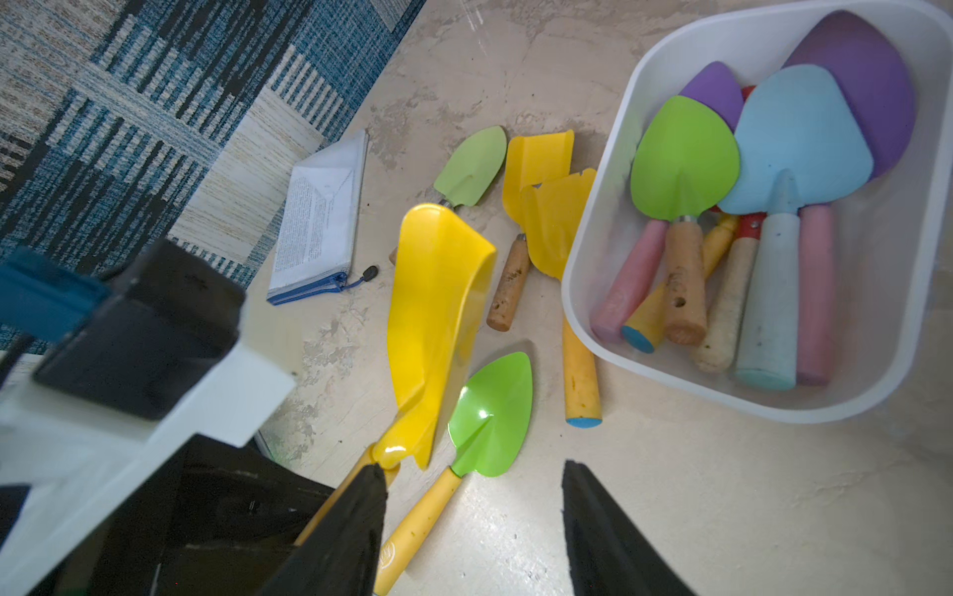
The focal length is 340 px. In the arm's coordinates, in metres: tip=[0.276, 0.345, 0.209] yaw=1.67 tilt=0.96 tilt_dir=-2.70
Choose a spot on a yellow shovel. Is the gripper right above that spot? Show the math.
Yellow shovel: at (444, 255)
Where the gripper would land: (581, 466)
Gap right in the picture ≈ -0.013 m
Gap up in the picture ≈ 0.073 m
Picture right, in the arm's axes = (cos(yaw), sin(yaw)) = (cos(1.67), sin(1.67)) = (-0.099, 0.995)
Picture up, in the arm's axes = (-sin(yaw), cos(yaw)) = (-0.995, -0.099)
Move = gap right × picture right + gap up × picture up = -0.013 × (-0.099, 0.995) + 0.073 × (-0.995, -0.099) = (-0.071, -0.020) m
Target = tip + move = (0.276, 0.345) + (-0.071, -0.020) = (0.205, 0.325) m
Length of the move = √((-0.071)² + (-0.020)²) = 0.074 m
Lined up (within 0.02 m)? 0.074 ≥ 0.02, so no
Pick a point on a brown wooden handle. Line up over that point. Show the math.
Brown wooden handle: at (511, 284)
Where the gripper would land: (581, 466)
Gap right in the picture ≈ -0.040 m
Gap up in the picture ≈ 0.136 m
Picture right, in the arm's axes = (cos(yaw), sin(yaw)) = (cos(1.67), sin(1.67)) = (-0.099, 0.995)
Picture up, in the arm's axes = (-sin(yaw), cos(yaw)) = (-0.995, -0.099)
Move = gap right × picture right + gap up × picture up = -0.040 × (-0.099, 0.995) + 0.136 × (-0.995, -0.099) = (-0.131, -0.053) m
Target = tip + move = (0.276, 0.345) + (-0.131, -0.053) = (0.145, 0.292) m
Length of the move = √((-0.131)² + (-0.053)²) = 0.141 m
Lined up already (within 0.02 m)? 0.141 ≥ 0.02, so no
